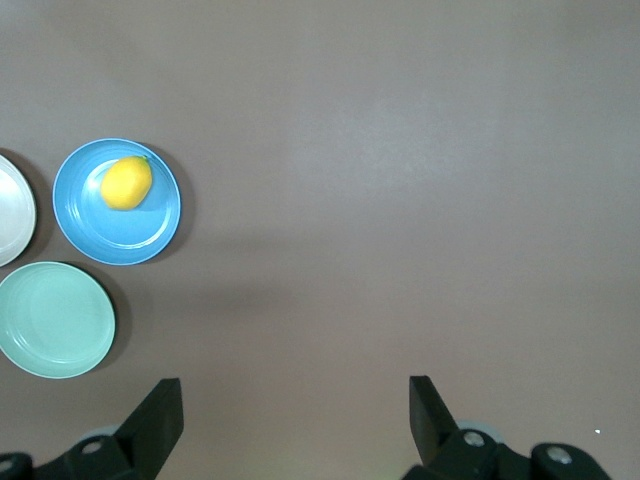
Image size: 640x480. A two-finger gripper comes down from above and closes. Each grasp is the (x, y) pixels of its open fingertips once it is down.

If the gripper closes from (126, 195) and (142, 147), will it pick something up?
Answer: No

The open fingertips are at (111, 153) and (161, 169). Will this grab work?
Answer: No

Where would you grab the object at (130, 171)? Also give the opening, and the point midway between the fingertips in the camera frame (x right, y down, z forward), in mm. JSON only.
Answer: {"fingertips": [[104, 171], [154, 197]], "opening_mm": 83, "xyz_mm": [-293, -87, 585]}

